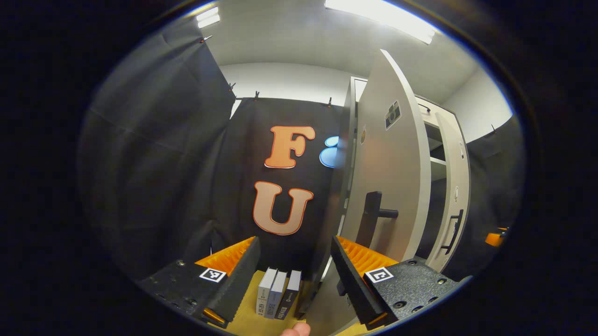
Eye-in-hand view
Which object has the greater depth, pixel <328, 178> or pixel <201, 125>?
Looks like pixel <328, 178>.
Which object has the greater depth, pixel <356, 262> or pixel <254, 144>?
Looks like pixel <254, 144>.
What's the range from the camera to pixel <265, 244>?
Pixel <265, 244> sits about 729 mm away.
